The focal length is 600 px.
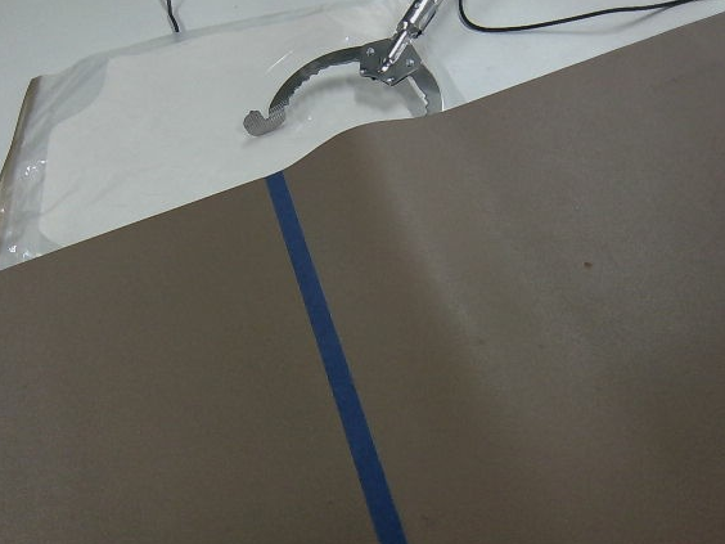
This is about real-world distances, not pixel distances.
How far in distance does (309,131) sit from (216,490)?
0.313 metres

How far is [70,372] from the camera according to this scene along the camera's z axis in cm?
28.5

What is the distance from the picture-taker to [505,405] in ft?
0.790

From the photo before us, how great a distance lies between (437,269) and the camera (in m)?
0.279

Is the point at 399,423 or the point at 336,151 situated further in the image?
the point at 336,151

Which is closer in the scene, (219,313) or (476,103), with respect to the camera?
(219,313)

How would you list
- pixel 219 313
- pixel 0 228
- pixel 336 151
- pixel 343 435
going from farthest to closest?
1. pixel 0 228
2. pixel 336 151
3. pixel 219 313
4. pixel 343 435

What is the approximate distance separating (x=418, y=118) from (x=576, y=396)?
171 mm

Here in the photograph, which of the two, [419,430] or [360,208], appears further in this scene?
[360,208]

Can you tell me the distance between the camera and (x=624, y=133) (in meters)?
0.302

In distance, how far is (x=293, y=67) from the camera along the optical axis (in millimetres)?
522

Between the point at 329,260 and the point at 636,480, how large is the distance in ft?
0.529

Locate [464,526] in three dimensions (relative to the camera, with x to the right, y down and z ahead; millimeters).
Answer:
(38, 95, 220)

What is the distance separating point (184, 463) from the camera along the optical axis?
0.252 m

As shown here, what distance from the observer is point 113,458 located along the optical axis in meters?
0.259

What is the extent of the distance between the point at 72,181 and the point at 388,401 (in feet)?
1.202

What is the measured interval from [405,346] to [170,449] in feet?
0.363

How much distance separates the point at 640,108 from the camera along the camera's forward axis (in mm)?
308

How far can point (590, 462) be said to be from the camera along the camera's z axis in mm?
224

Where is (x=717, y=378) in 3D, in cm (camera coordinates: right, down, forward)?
(14.0, 4.2, 23.3)

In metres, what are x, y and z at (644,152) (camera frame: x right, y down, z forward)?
(0.138, -0.059, 0.294)

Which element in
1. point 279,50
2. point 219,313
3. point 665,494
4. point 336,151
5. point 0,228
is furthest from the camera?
point 279,50

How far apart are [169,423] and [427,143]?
0.189 m
